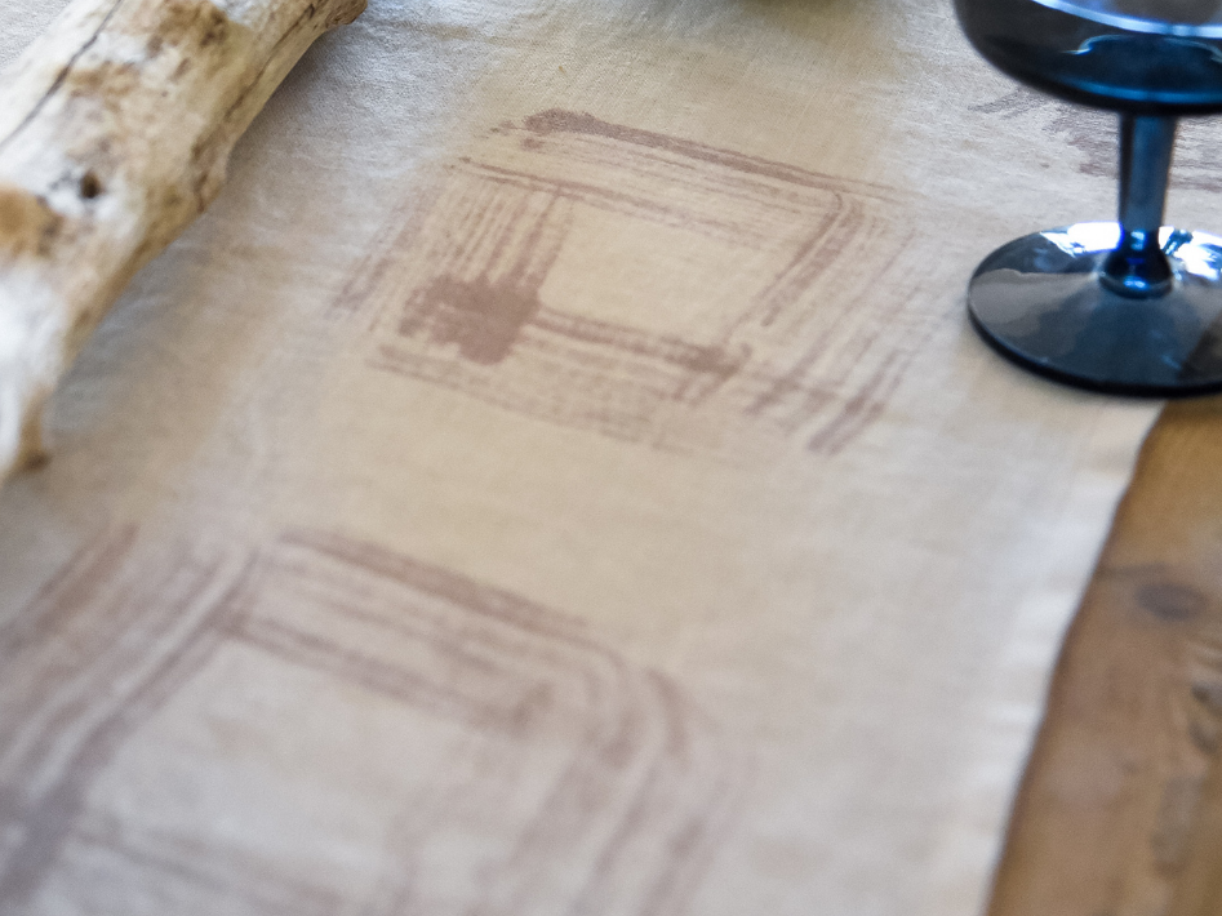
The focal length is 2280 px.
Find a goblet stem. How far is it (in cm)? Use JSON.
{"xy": [1141, 208], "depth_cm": 49.7}
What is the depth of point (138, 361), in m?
0.496
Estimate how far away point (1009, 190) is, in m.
0.547
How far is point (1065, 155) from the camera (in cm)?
55.7
